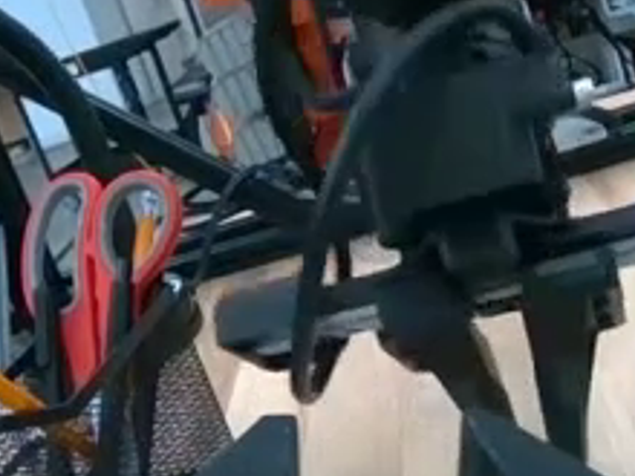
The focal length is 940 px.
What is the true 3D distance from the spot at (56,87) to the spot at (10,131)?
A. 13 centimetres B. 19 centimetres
A
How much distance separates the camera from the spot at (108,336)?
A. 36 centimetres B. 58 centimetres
A
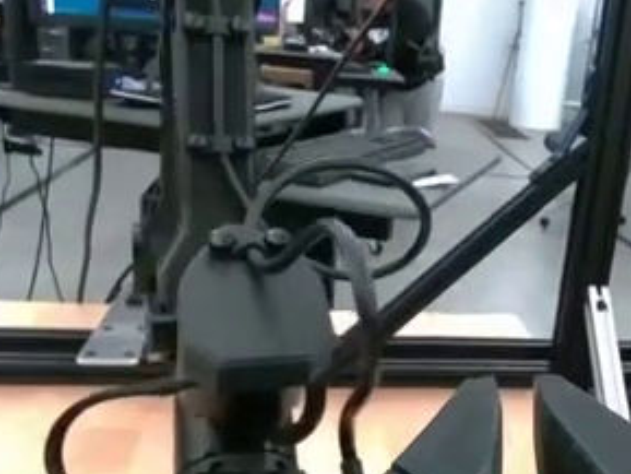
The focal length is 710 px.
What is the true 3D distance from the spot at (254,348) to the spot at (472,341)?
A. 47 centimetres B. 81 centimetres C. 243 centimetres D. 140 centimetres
A
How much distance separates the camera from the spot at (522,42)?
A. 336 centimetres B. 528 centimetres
B
